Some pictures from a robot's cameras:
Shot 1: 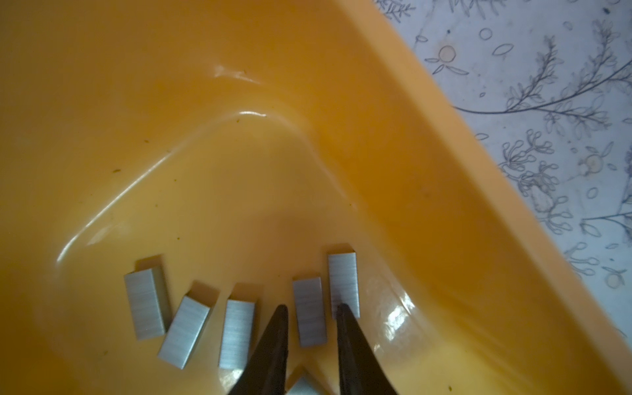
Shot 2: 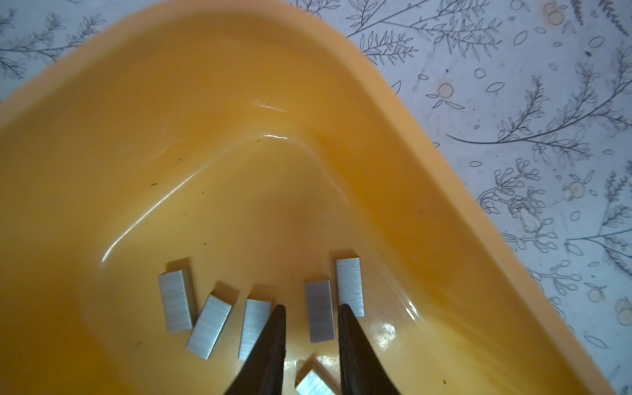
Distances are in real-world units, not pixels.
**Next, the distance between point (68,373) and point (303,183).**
125 mm

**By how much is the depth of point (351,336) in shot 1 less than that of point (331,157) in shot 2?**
43 mm

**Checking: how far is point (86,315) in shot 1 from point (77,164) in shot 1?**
63 mm

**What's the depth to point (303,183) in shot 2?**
116 mm

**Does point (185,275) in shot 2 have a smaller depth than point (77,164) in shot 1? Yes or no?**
no

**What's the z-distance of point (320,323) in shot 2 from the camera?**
109 mm

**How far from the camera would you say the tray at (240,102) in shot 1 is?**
101 mm

